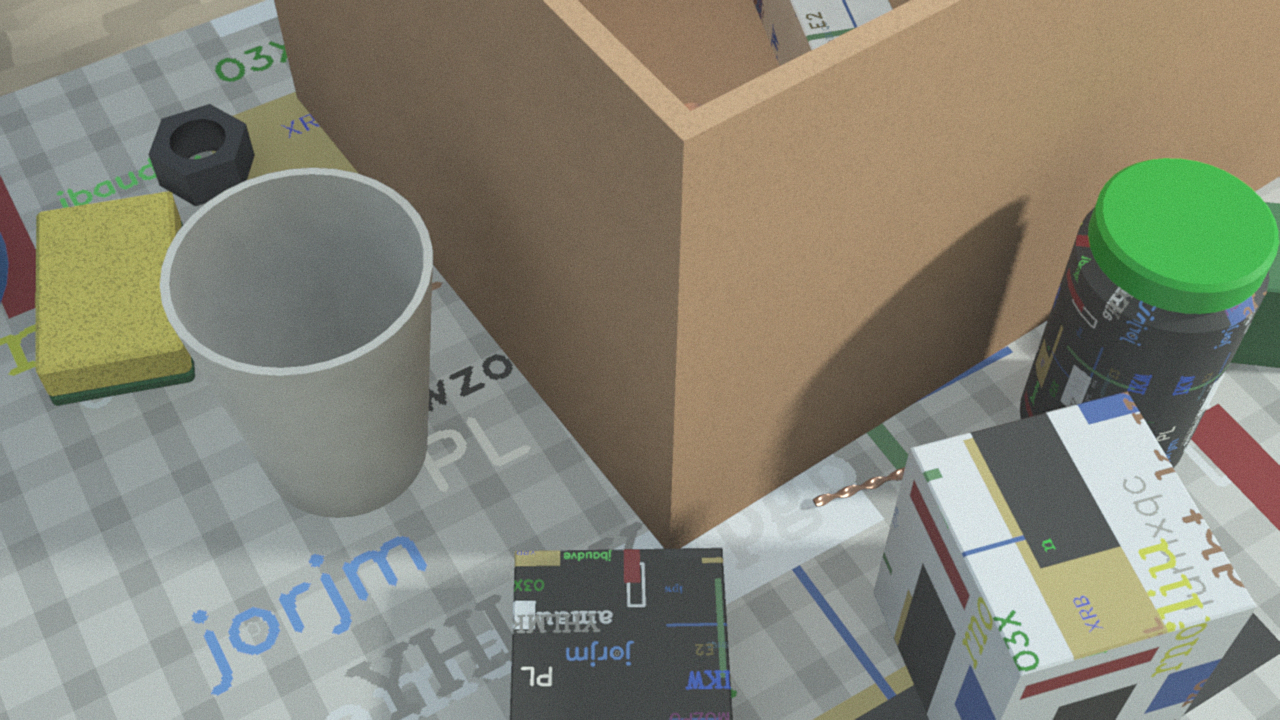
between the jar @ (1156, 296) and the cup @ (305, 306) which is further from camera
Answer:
the cup
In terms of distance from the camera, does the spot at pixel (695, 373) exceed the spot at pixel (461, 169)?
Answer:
no
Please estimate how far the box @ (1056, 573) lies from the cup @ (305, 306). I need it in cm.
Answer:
about 29.5 cm
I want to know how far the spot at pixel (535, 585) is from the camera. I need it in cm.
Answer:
about 54.8 cm
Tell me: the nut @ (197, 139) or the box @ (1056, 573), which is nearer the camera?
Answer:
the box
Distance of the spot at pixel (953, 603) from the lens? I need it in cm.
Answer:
about 49.3 cm
